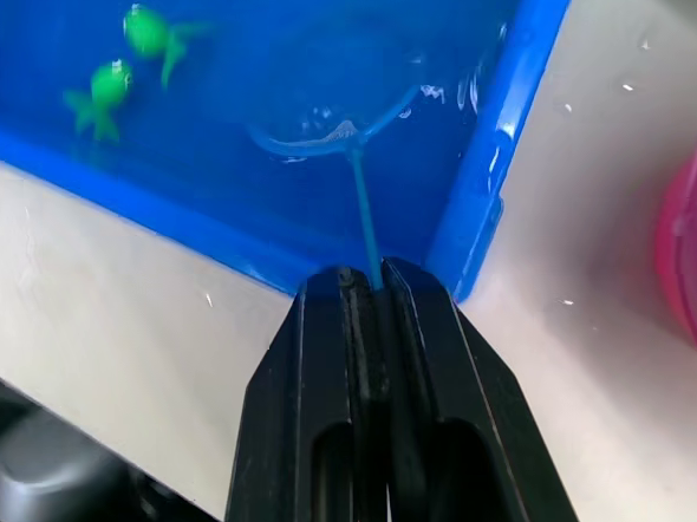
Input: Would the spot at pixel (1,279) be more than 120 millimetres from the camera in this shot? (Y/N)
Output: Y
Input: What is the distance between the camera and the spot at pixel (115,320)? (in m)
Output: About 0.231 metres
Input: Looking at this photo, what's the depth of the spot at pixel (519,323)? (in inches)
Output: About 6.8 inches
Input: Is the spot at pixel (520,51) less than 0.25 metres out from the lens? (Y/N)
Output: Y
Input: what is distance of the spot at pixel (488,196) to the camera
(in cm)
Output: About 12.8 centimetres
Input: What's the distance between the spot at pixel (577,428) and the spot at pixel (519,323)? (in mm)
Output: About 43 millimetres
